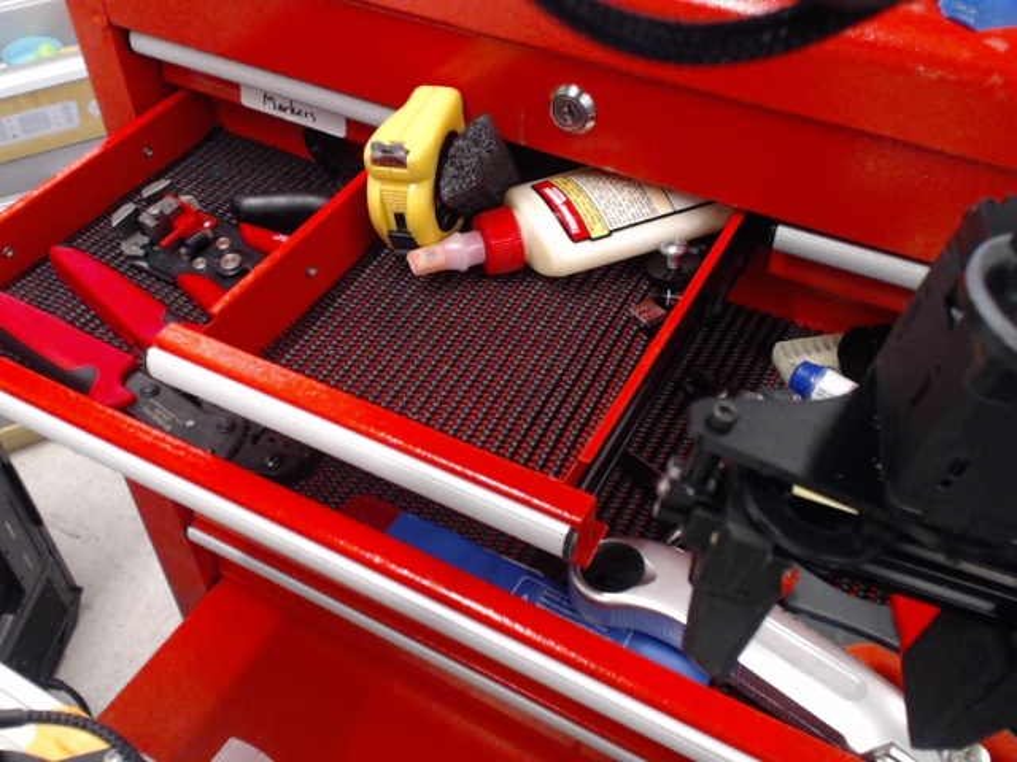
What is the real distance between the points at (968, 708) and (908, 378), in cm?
7.4
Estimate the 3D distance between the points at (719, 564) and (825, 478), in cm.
2.7
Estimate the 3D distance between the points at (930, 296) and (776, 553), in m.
0.057
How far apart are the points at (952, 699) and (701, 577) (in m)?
0.065
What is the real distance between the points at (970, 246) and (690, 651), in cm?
10.1
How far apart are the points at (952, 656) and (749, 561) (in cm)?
6.4
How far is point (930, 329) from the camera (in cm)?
17.9
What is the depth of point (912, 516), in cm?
17.1
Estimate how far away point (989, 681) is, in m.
0.195
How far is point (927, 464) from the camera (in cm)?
16.4
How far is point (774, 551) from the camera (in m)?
0.185
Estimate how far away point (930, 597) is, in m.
0.194
